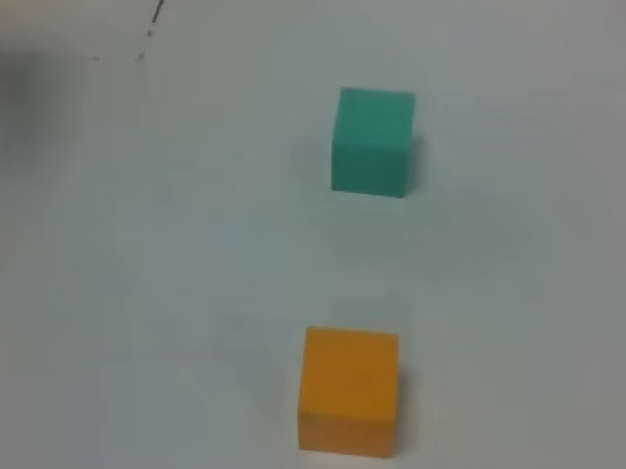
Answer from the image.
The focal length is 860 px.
(1) Estimate the distance between the camera and point <458, 430>.
(1) 15.2 in
(2) 24.2 in
(3) 38.6 in
(4) 9.5 in
Solution: 1
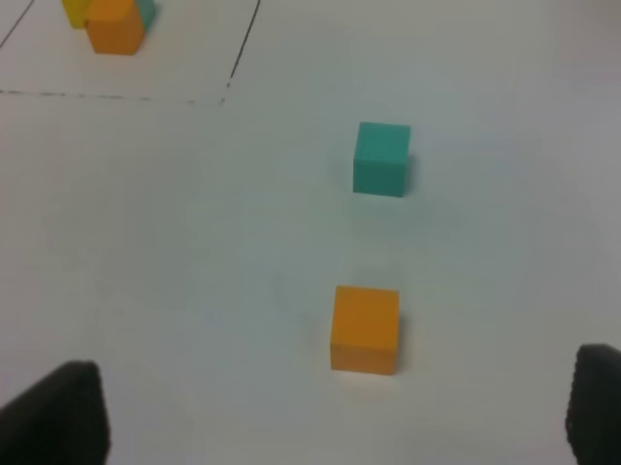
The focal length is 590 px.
(2) Estimate the distance between the camera and point <299, 431>.
(1) 34.9 in
(2) 22.0 in
(3) 13.9 in
(4) 8.8 in
Solution: 3
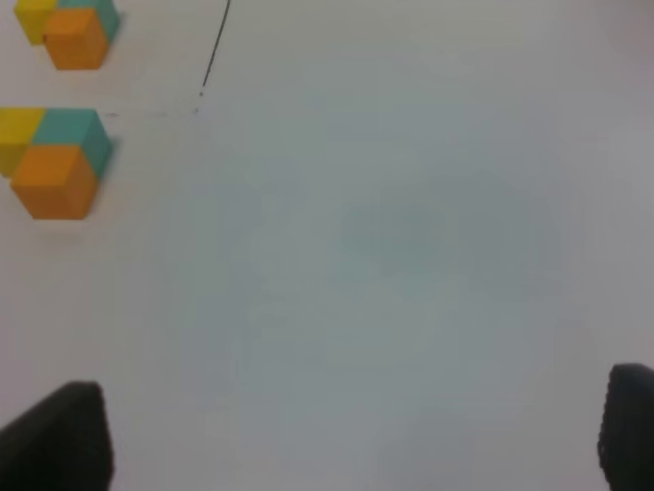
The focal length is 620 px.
(3) Estimate the distance between the camera and point <161, 303>.
(1) 16.4 in
(2) 10.5 in
(3) 25.7 in
(4) 6.7 in
Solution: 1
